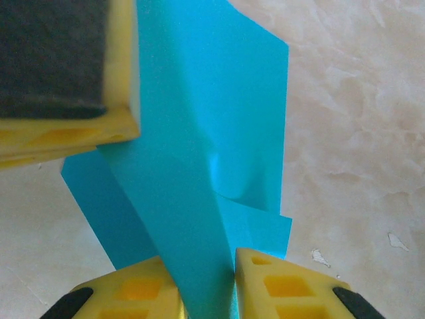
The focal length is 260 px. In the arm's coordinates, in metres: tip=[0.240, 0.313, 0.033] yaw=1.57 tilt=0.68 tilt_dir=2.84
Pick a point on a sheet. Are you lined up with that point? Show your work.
Sheet: pixel (218, 120)
Where the gripper would land if lowered vertically: (214, 261)
Gap right in the image ≈ 0.008 m
Gap up in the image ≈ 0.061 m
Image right, in the arm's axes = (cos(yaw), sin(yaw)) = (cos(1.57), sin(1.57)) = (0.001, 1.000)
Image up, in the arm's axes = (-sin(yaw), cos(yaw)) = (-1.000, 0.001)
Move = gap right × image right + gap up × image up = 0.008 × (0.001, 1.000) + 0.061 × (-1.000, 0.001) = (-0.061, 0.008) m
New position = tip + move = (0.240, 0.313) + (-0.061, 0.008) = (0.179, 0.321) m
Distance to move = √((-0.061)² + 0.008²) = 0.062 m
Lined up (within 0.02 m)? 0.062 ≥ 0.02, so no
